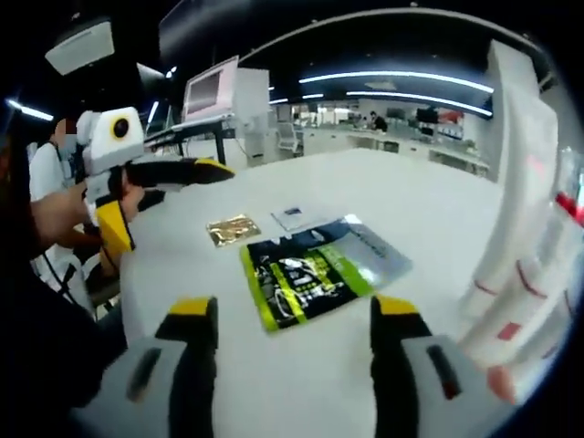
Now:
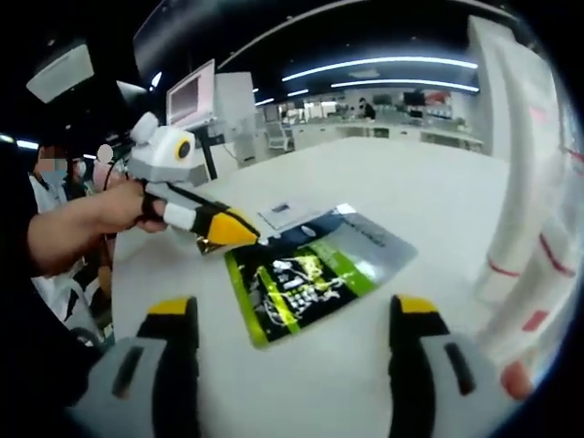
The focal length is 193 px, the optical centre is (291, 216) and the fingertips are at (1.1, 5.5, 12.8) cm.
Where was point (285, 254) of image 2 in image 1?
[295, 254]
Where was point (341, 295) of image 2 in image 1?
[343, 294]
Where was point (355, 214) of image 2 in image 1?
[360, 225]
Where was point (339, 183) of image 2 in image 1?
[346, 193]
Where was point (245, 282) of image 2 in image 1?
[259, 276]
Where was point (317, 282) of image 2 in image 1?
[324, 282]
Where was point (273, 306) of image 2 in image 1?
[283, 298]
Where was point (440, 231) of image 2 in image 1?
[435, 249]
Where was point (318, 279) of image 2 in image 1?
[324, 279]
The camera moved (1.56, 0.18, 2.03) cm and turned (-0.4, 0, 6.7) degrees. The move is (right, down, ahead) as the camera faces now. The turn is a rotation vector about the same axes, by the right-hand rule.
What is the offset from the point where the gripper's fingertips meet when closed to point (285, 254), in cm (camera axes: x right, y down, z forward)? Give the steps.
Same point in image 1: (295, 254)
Lens distortion: too large to triangulate
Depth by eye ≈ 18.7 cm
Right of the camera = (x - centre x) × depth / focal length = (285 - 291) × 18.7 / 193 = -0.6 cm
Down from the camera = (y - centre y) × depth / focal length = (254 - 216) × 18.7 / 193 = 3.7 cm
From the fingertips = (right, down, depth) - fingertips = (-0.6, 3.7, 18.7) - (1.1, 5.5, 12.8) = (-1.7, -1.8, 5.9) cm
Is that point where the fingertips would close? no
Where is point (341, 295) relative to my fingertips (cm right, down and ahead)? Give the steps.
Same point in image 1: (343, 294)
Lens distortion: too large to triangulate
Depth by eye ≈ 13.2 cm
Right of the camera ≈ 3.8 cm
Down from the camera ≈ 5.9 cm
From the fingertips = (right, down, depth) - fingertips = (3.8, 5.9, 13.2) - (1.1, 5.5, 12.8) = (2.7, 0.4, 0.4) cm
Is that point where the fingertips would close? maybe
